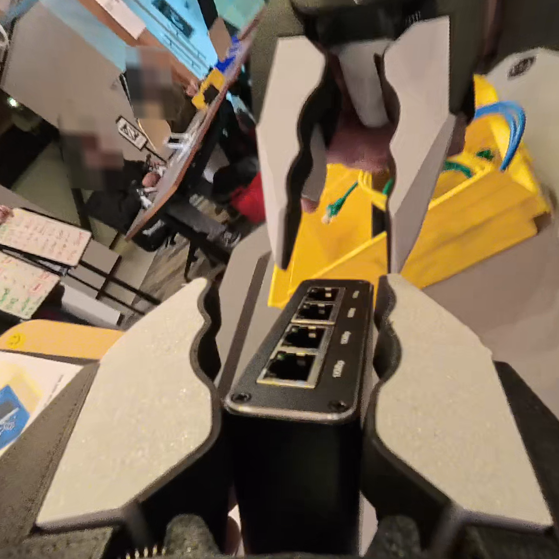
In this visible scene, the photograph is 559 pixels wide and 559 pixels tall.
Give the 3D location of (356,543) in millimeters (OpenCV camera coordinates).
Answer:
(18, 60, 85)

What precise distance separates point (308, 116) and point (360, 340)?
0.120 m

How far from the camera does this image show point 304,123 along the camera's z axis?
181 mm

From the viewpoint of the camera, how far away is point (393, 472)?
2.53 inches

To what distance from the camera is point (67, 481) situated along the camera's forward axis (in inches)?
2.53

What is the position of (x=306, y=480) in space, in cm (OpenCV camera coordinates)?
(0.6, 4.1, 7.8)

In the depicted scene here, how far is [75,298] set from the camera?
4.442 metres

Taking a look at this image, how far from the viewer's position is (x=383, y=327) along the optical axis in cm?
9.9

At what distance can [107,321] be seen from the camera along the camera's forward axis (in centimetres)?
471.1

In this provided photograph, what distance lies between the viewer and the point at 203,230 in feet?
10.693

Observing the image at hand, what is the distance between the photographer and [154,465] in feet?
0.218

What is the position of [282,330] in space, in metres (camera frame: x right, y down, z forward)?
(0.001, 0.014, 0.108)

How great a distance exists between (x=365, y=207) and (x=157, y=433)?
55.9 cm

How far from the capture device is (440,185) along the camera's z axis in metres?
0.523

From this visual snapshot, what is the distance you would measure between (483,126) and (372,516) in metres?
0.448
